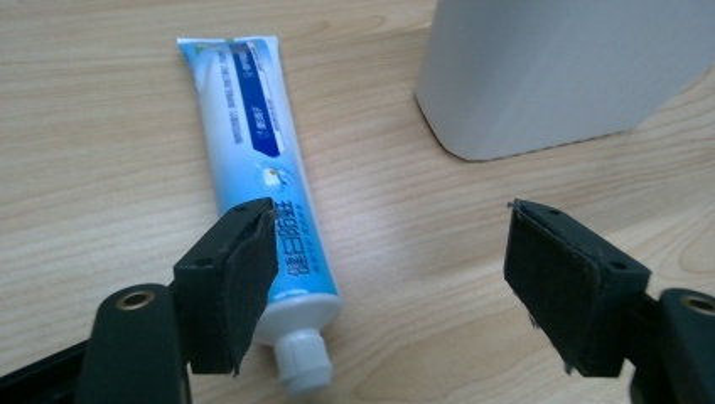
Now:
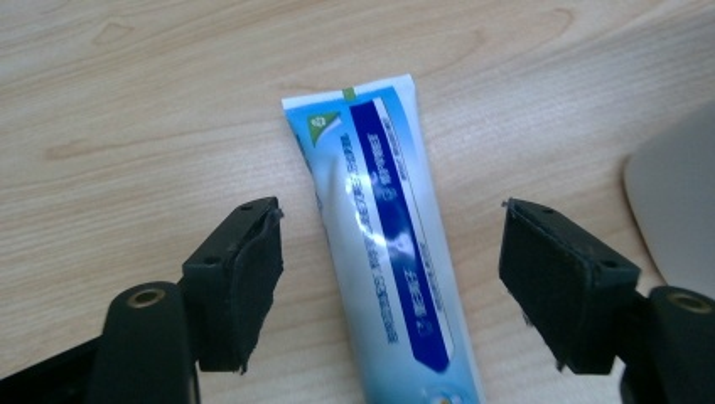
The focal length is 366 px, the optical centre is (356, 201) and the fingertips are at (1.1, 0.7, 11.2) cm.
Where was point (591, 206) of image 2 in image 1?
[397, 110]
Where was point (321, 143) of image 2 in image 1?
[202, 55]
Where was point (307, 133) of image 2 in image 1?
[193, 50]
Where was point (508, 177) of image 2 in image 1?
[342, 94]
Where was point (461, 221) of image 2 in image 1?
[307, 116]
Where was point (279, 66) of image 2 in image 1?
[179, 27]
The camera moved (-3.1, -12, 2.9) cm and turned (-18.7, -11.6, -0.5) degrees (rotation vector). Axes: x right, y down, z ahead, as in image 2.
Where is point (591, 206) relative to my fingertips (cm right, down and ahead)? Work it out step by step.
In image 1: (397, 110)
Lens distortion: small
With the camera's turn undone = (397, 110) rotated by (18.7, 11.6, 0.5) degrees = (490, -42)
Shift in y = -42 − 206 = -248 px
Pixels from centre = -42 − 201 = -243 px
Depth = (focal length × move down − pixels from centre × move ahead) ÷ shift = (366 × (-12) − (-243) × 2.9) ÷ (-248) = (-4392 − (-704.7)) ÷ (-248) = -3687.3 ÷ (-248) = 14.9 cm
Right of the camera = (x − centre x) × depth ÷ focal length = (591 − 356) × 14.9 ÷ 366 = 9.6 cm
Down from the camera = (y − centre y) × depth ÷ focal length = (206 − 201) × 14.9 ÷ 366 = 0.2 cm
From the fingertips = (right, down, depth) − fingertips = (9.6, 0.2, 14.9) − (1.1, 0.7, 11.2) = (8.5, -0.5, 3.7) cm
Between the fingers? no
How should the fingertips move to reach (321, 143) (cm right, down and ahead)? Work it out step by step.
In image 1: (202, 55)
Lens distortion: small
With the camera's turn undone = (202, 55) rotated by (18.7, 11.6, 0.5) degrees = (264, -95)
Shift in y = -95 − 143 = -238 px
Pixels from centre = -95 − 201 = -296 px
Depth = (focal length × move down − pixels from centre × move ahead) ÷ shift = (366 × (-12) − (-296) × 2.9) ÷ (-238) = (-4392 − (-858.4)) ÷ (-238) = -3533.6 ÷ (-238) = 14.8 cm
Right of the camera = (x − centre x) × depth ÷ focal length = (321 − 356) × 14.8 ÷ 366 = -1.4 cm
Down from the camera = (y − centre y) × depth ÷ focal length = (143 − 201) × 14.8 ÷ 366 = -2.3 cm
From the fingertips = (right, down, depth) − fingertips = (-1.4, -2.3, 14.8) − (1.1, 0.7, 11.2) = (-2.5, -3.0, 3.6) cm
Between the fingers? no
